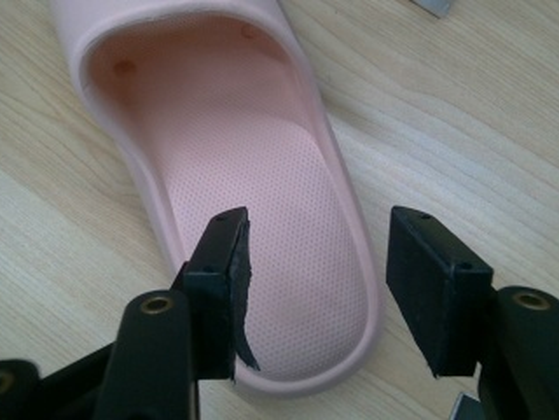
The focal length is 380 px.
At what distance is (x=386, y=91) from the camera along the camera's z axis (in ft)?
0.671

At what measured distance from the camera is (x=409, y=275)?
0.089 meters

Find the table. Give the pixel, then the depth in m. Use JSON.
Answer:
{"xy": [530, 132], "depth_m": 0.200}

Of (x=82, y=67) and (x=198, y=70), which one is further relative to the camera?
(x=198, y=70)

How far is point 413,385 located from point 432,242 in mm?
126

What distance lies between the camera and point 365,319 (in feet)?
0.514

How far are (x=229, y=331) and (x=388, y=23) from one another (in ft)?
0.662

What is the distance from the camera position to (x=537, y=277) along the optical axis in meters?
0.187

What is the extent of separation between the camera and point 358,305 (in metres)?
0.157

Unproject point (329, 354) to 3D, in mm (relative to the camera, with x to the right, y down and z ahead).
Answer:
(20, 58, 152)

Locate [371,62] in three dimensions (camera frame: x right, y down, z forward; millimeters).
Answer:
(51, -82, 208)

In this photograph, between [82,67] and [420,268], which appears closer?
[420,268]

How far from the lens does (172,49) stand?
191 mm

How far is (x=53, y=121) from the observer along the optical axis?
0.662ft

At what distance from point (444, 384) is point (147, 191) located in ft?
0.534

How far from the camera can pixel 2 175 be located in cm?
19.7

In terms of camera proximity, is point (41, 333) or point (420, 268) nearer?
point (420, 268)

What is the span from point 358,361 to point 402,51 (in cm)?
16.4
